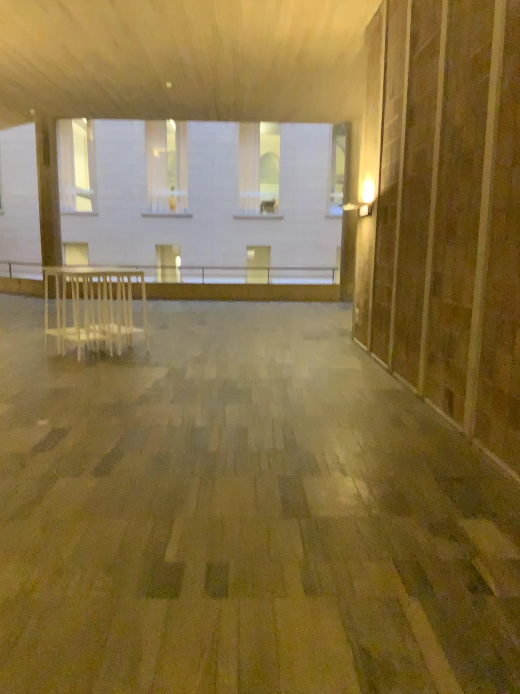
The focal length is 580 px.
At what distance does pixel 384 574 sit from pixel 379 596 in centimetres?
19

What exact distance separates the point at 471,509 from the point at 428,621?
119 cm

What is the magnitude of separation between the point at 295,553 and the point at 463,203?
309cm

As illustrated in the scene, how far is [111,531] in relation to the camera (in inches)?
125

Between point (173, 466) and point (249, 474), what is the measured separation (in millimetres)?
556

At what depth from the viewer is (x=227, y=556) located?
2.95m

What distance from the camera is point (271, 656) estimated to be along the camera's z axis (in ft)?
7.32

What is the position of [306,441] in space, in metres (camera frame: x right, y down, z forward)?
(0.38, 0.82, 4.67)

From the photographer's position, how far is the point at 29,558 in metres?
2.89

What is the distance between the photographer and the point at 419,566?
2.88 metres

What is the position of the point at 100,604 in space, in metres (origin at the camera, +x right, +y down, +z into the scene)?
(-0.69, 1.16, 2.53)

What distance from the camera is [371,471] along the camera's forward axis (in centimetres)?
408

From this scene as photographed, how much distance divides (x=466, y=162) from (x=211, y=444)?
2981 millimetres

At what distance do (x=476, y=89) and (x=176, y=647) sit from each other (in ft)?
13.7

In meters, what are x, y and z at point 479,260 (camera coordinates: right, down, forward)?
(1.68, -0.60, 4.41)

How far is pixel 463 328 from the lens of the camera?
472 cm

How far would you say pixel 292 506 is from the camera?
139 inches

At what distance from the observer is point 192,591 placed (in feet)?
8.67
